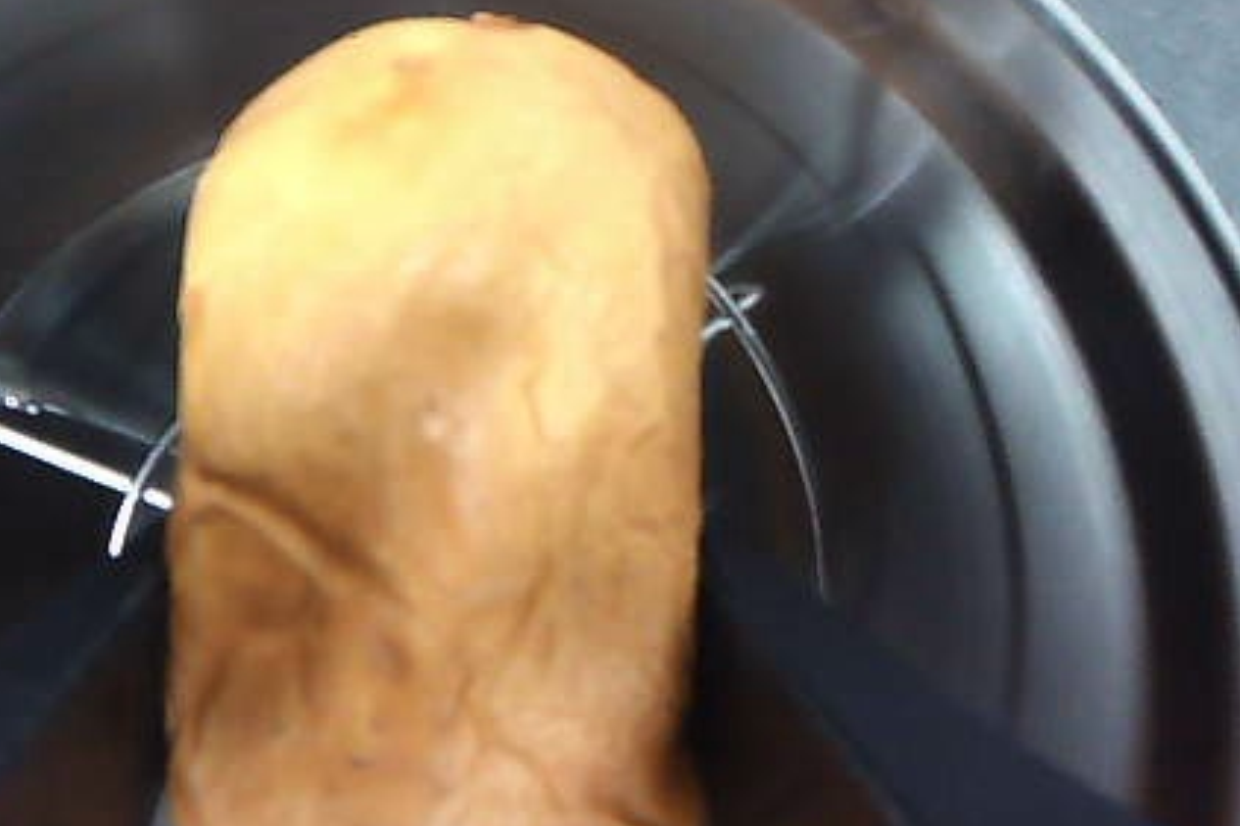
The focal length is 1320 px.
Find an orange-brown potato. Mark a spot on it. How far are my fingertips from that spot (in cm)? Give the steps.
Where the fingertips would meet: at (434, 560), depth ≈ 12.3 cm
Orange-brown potato: at (442, 307), depth ≈ 10.5 cm
Forward = object depth − fingertip depth = 10.5 − 12.3 = -1.8 cm
Right of the fingertips ≈ 0.0 cm
Down from the fingertips ≈ -2.5 cm
Distance = √(forward² + right² + down²) = √((-1.8)² + 0.0² + (-2.5)²) = 3.1 cm
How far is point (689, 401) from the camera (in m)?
0.111
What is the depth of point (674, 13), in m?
0.123
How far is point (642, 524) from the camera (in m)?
0.107
